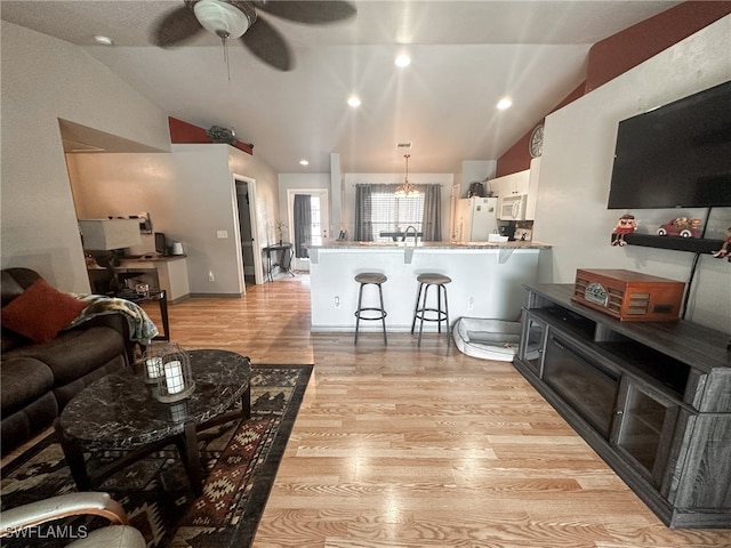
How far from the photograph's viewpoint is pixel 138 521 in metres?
1.30

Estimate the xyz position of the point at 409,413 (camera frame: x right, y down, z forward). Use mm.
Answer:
(306, 973, 1989)

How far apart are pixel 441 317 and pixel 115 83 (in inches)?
182

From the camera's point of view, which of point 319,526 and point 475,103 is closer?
point 319,526

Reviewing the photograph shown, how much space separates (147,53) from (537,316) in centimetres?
457

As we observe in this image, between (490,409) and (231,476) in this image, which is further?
(490,409)

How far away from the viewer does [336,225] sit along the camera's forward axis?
5.38m

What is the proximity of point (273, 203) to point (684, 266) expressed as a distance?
6407 millimetres

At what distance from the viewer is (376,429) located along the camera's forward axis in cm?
184

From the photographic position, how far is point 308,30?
244cm

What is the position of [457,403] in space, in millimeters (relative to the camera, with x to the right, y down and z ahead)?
(674, 950, 2096)

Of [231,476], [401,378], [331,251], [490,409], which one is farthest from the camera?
[331,251]

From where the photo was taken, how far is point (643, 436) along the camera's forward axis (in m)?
1.47

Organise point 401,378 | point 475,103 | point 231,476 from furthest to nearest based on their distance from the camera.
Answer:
point 475,103 → point 401,378 → point 231,476

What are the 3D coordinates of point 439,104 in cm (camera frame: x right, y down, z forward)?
(101, -232, 392)

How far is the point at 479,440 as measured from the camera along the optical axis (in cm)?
176

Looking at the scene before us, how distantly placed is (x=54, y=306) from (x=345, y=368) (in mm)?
2261

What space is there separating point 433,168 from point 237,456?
6190 millimetres

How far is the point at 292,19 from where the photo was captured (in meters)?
1.90

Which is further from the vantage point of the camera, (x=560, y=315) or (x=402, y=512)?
(x=560, y=315)

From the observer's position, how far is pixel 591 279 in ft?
6.13

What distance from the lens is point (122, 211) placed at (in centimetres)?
446

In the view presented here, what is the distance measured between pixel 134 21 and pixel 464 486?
4126 millimetres
